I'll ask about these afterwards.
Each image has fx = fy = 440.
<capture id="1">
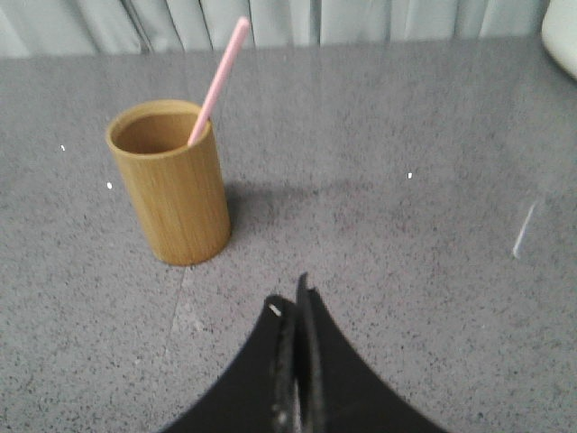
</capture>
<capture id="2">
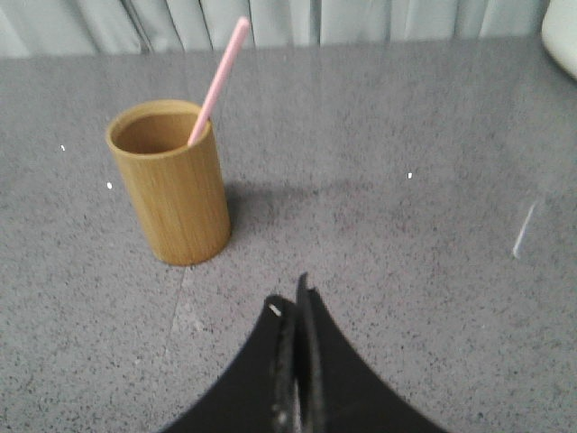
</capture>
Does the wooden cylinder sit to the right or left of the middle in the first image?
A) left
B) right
A
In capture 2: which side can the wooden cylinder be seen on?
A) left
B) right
A
